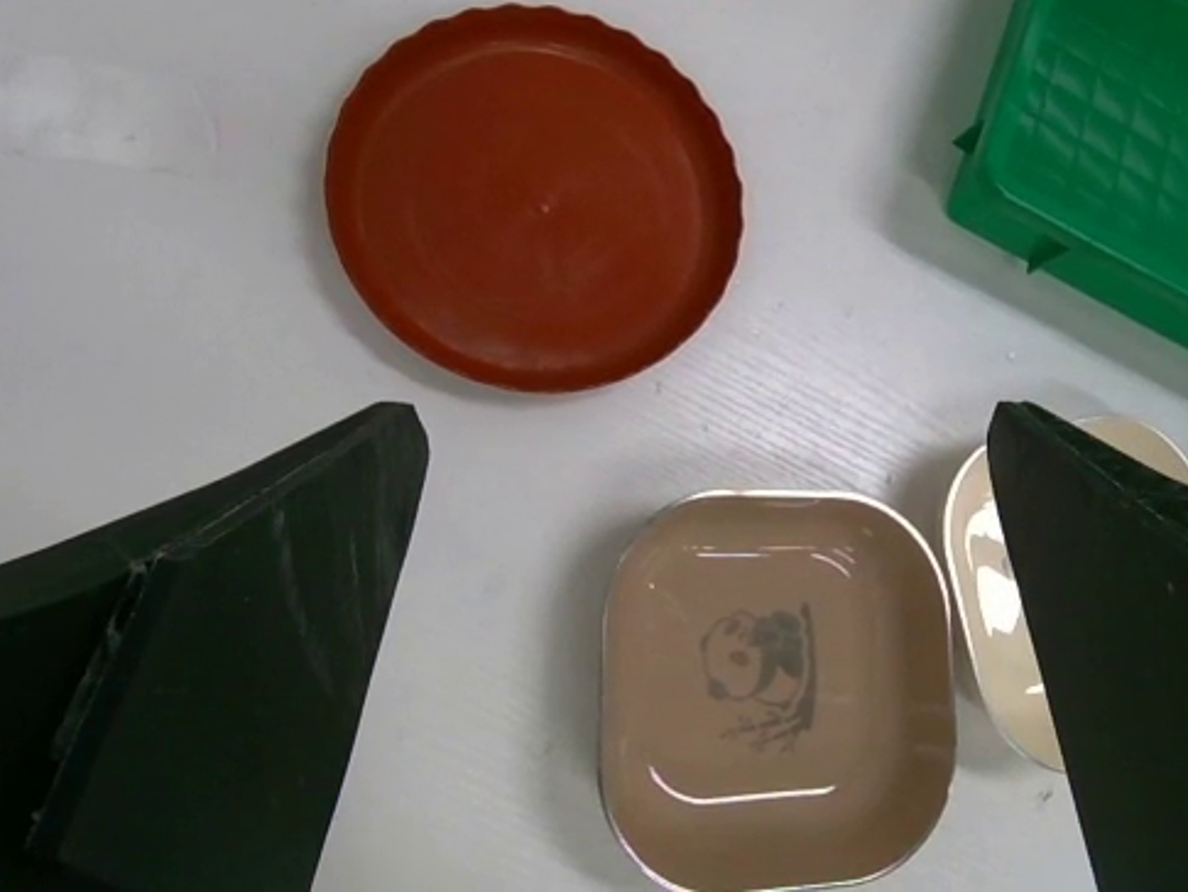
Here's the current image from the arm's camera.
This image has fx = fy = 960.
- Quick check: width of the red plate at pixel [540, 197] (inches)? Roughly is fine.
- 7 in
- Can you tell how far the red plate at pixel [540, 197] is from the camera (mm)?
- 412 mm
